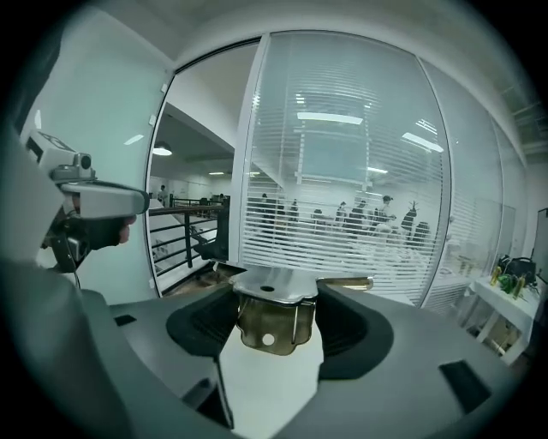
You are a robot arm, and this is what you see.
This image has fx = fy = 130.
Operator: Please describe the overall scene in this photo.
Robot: This is a wide-angle, fisheye view of an indoor space that resembles an office or workshop, with part of a gripper in the foreground. Beyond it is a glass partition with horizontal blinds, through which several people can be seen. An open doorway to the left leads towards a dark railing.
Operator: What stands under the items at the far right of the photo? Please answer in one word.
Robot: Table
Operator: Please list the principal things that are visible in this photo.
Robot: The photo shows a gripper, a grey surface, a glass partition with blinds, a doorway, a railing, ceiling lights and several people in the background.
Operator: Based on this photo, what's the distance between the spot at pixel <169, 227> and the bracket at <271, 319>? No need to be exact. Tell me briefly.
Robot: Just about 71 inches.
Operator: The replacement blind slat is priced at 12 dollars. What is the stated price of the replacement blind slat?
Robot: The replacement blind slat is priced at 12 dollars.
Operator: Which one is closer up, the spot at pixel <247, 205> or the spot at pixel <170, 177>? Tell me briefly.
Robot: The spot at pixel <247, 205>, by the look of it.
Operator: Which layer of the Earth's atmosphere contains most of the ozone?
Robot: The stratosphere
